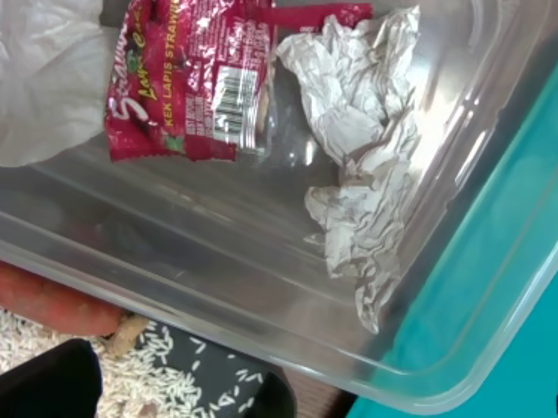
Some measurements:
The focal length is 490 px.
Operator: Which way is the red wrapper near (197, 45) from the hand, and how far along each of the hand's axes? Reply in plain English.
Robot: To get to the red wrapper near (197, 45): 5.5 centimeters left, 4.0 centimeters up and 13.5 centimeters forward.
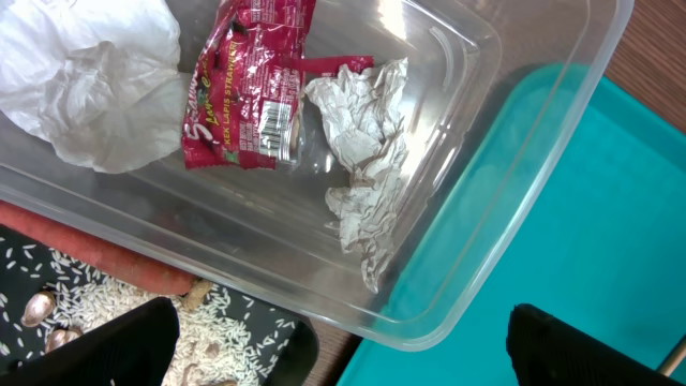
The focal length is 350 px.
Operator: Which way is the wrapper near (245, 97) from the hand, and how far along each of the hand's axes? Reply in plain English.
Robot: To get to the wrapper near (245, 97): 5.6 centimeters left, 3.4 centimeters up and 13.3 centimeters forward.
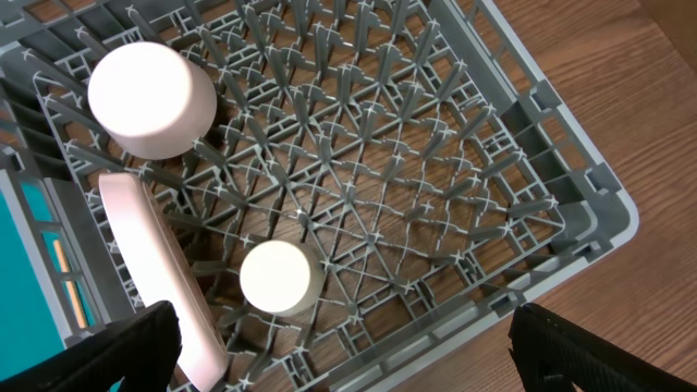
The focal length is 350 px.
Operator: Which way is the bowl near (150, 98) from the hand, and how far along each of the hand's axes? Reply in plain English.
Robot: To get to the bowl near (150, 98): 18.6 centimeters left, 1.6 centimeters up and 26.7 centimeters forward.
